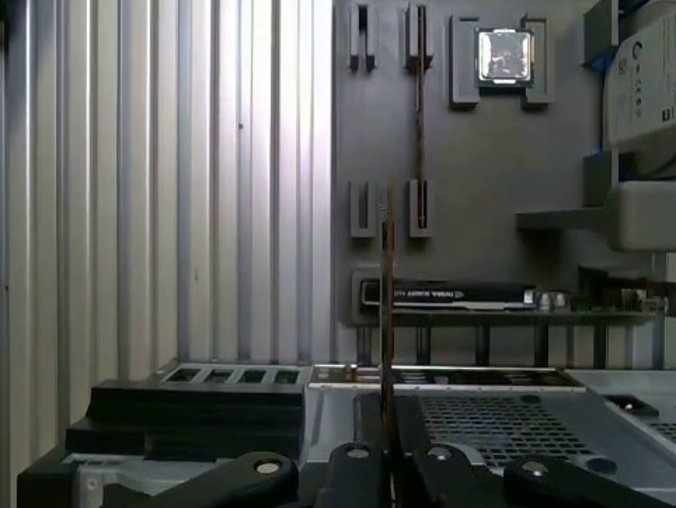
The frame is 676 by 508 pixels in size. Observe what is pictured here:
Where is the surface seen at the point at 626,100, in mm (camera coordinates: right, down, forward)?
(169, -90, 318)

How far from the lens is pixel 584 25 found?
0.346m

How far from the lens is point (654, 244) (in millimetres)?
219

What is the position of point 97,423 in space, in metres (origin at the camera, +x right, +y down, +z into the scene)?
(-0.096, 0.067, 0.222)

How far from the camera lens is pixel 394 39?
0.350 m

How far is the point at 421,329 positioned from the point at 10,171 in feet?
0.941

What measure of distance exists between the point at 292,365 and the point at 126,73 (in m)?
0.217

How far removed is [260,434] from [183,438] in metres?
0.030

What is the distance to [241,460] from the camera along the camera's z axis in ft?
0.369

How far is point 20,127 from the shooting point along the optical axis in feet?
1.178

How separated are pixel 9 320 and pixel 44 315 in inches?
0.93

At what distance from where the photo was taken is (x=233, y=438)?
21.6 cm

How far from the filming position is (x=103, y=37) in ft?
1.171

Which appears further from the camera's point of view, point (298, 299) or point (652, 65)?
point (298, 299)

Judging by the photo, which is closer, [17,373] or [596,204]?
[596,204]

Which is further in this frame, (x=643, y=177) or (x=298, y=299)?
(x=298, y=299)

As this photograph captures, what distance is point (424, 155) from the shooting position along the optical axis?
35.3 centimetres

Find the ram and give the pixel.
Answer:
(387,322)
